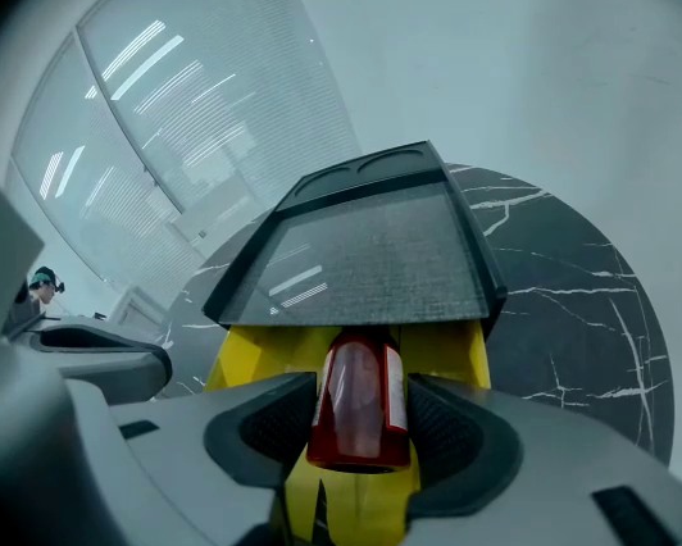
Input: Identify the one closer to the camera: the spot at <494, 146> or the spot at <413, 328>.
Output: The spot at <413, 328>
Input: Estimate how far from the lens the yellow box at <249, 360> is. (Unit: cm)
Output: 17.2 cm
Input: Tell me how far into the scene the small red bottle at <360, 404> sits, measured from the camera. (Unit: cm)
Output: 7.3 cm
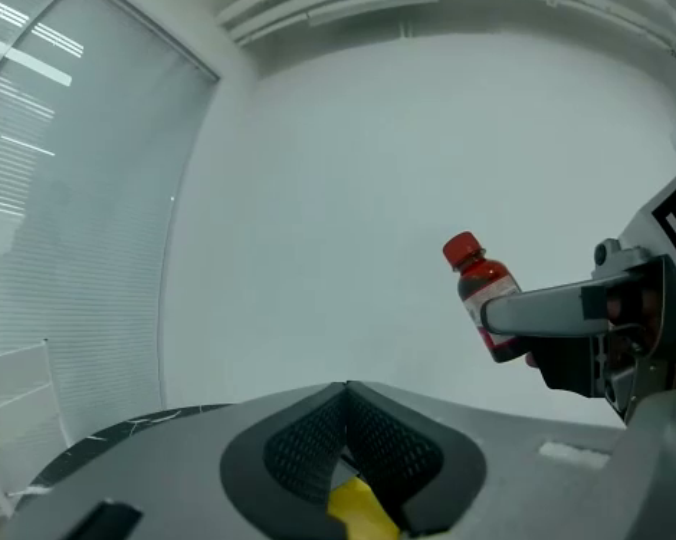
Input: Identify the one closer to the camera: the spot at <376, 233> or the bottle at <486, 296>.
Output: The bottle at <486, 296>
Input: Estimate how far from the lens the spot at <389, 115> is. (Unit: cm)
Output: 89.4 cm
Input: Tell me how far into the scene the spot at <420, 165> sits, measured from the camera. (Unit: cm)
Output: 81.7 cm
